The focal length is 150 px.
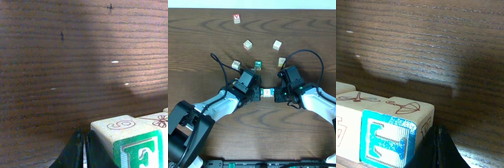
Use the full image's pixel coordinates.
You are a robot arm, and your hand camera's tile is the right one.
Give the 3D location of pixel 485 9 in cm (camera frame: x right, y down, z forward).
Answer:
(3.5, -4.0, 7.8)

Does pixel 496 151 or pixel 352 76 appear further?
pixel 352 76

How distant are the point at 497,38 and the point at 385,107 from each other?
0.071m

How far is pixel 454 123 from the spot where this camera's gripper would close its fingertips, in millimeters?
16

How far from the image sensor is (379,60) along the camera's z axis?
0.347 ft

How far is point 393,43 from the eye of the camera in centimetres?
10.0

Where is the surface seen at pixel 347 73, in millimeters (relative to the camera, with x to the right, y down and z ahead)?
(-53, -8, 117)

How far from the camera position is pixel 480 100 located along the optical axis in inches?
3.35

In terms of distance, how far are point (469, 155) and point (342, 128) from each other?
75mm

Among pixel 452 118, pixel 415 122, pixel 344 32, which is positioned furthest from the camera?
pixel 344 32

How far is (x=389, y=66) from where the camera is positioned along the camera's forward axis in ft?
0.339

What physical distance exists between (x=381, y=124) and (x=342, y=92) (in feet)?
0.147

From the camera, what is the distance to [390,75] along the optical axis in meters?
0.104

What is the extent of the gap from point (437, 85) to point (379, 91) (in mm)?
42

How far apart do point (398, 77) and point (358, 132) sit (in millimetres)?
40

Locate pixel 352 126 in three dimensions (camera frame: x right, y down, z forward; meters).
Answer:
(-0.035, 0.022, 0.081)

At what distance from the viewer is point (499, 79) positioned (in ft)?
0.264

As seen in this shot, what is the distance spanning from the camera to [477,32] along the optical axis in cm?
8.1

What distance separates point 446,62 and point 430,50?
1.2 cm

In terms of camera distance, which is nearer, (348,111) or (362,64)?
(348,111)

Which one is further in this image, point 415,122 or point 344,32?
point 344,32

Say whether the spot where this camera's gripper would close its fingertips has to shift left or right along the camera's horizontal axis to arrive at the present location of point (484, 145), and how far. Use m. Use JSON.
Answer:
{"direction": "right", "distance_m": 0.030}

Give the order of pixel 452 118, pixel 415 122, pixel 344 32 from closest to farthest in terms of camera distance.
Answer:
pixel 415 122, pixel 452 118, pixel 344 32

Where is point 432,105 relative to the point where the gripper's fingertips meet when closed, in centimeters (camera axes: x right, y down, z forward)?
(0.0, -2.1, 0.0)

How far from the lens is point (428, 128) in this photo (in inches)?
3.41

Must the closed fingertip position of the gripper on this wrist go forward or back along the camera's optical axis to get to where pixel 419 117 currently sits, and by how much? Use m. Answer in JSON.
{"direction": "back", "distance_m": 0.019}

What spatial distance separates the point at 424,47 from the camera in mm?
93
